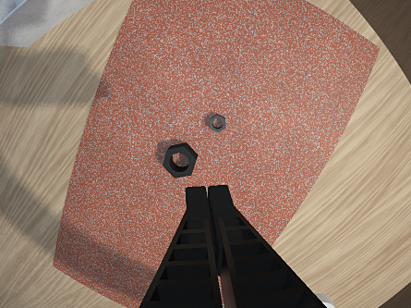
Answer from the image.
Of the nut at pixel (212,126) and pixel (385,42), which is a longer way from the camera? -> pixel (385,42)
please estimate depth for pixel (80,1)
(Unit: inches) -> 8.8 inches
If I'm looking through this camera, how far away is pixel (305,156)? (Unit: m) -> 0.270 metres
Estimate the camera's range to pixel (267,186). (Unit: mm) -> 283 millimetres
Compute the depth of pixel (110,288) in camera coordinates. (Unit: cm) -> 35.9 centimetres
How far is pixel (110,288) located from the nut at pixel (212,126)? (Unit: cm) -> 31.1 centimetres
